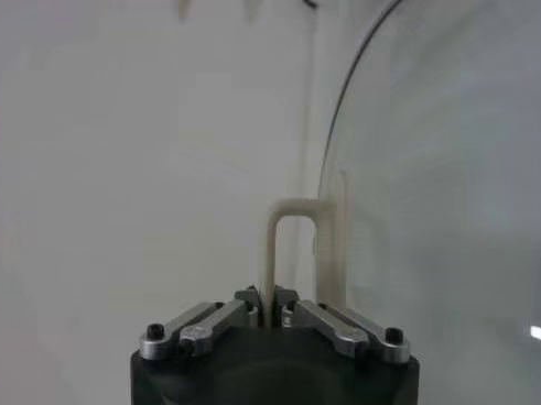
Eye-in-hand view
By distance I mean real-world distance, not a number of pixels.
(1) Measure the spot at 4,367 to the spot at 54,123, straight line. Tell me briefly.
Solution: Looks like 36.1 centimetres.
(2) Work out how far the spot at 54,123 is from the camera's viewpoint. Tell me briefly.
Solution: Around 50.1 centimetres.
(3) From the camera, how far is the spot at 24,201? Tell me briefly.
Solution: It's about 49.6 centimetres away.
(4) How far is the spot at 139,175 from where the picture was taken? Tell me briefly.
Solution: About 52.6 centimetres.
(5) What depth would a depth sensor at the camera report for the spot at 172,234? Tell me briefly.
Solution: Depth: 53.9 centimetres.
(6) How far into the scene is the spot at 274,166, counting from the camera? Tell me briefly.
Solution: Around 56.7 centimetres.
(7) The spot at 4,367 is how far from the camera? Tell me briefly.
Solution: It's 50.1 centimetres away.
